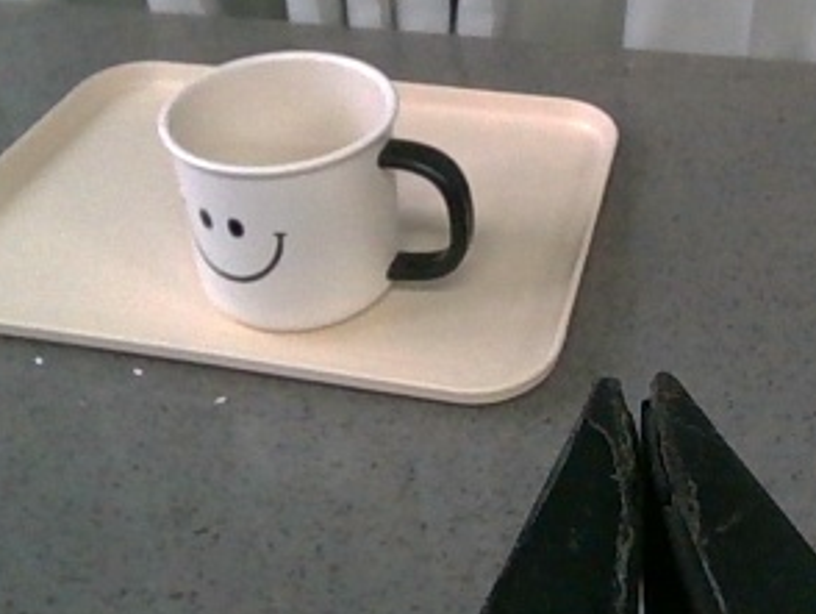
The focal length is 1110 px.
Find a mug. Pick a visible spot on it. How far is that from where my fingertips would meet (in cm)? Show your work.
Where the fingertips would meet: at (634, 409), depth ≈ 10.0 cm
Mug: at (309, 229), depth ≈ 43.6 cm
Ahead = object depth - fingertip depth = 43.6 - 10.0 = 33.6 cm
Right of the fingertips ≈ -10.2 cm
Down from the fingertips ≈ 0.4 cm
Total distance = √(ahead² + right² + down²) = √(33.6² + (-10.2)² + 0.4²) = 35.1 cm
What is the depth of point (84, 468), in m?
0.409
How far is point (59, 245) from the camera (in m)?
0.523
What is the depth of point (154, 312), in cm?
48.1
